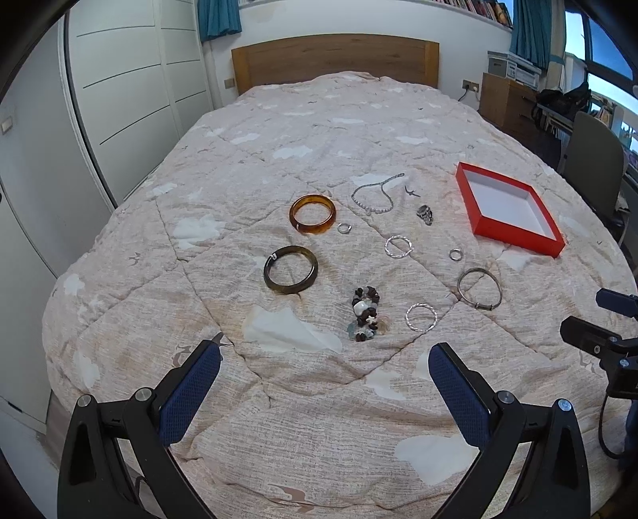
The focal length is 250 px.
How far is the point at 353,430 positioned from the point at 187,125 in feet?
5.950

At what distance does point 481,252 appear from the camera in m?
0.319

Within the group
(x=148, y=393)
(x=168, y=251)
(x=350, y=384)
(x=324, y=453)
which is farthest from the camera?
(x=168, y=251)

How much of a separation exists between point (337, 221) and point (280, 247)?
9.8 centimetres

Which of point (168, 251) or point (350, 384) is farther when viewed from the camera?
point (168, 251)

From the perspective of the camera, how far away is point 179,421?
0.205ft

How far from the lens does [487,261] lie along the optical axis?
30.8cm

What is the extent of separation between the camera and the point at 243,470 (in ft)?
0.436

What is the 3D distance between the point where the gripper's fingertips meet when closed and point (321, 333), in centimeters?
13.8

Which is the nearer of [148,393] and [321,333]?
[148,393]

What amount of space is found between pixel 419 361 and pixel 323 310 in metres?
0.125

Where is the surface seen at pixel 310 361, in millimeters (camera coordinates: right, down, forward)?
(-13, 87, 229)

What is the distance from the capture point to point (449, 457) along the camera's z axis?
0.156 m

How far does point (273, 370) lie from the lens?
0.229 meters

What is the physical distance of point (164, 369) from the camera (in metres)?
0.234

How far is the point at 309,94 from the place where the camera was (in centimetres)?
111.5

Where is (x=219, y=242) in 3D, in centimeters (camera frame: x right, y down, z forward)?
(-16.8, -4.7, 36.6)

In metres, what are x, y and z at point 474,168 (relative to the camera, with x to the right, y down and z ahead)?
(0.328, -0.225, 0.429)

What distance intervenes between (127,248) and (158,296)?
19.0 cm

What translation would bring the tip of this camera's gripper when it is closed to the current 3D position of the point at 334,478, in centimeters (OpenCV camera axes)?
(0.8, 11.3, 0.0)

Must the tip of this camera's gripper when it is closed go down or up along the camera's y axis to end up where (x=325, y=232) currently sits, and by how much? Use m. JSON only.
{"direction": "up", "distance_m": 0.093}

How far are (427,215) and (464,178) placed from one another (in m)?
0.132

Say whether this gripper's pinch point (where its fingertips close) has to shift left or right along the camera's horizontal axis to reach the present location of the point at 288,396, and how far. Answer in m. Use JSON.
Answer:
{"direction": "left", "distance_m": 0.033}

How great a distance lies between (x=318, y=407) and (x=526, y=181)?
73.8cm

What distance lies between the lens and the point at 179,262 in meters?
0.343

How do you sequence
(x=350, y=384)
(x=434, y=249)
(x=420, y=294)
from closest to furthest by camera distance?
(x=350, y=384), (x=420, y=294), (x=434, y=249)

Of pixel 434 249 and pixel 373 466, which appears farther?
pixel 434 249
